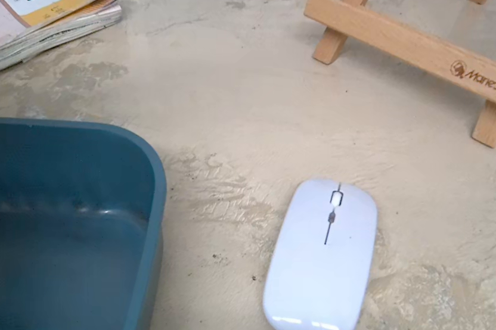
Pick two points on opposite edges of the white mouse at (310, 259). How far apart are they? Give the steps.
True span ~ 5.6 cm
Edge pixels: (274, 250), (368, 275)
Apparent span = sqrt((368 - 274)**2 + (275 - 250)**2) = 97 px
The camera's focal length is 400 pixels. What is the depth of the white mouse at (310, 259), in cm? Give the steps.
Distance from the camera = focal length * true span / apparent span = 400 * 5.6 / 97 = 23.1 cm
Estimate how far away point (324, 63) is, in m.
0.385
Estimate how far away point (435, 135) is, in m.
0.332
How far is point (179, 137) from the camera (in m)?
0.329
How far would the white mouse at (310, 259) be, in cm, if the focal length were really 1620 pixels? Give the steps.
Distance from the camera = focal length * true span / apparent span = 1620 * 5.6 / 97 = 93.5 cm
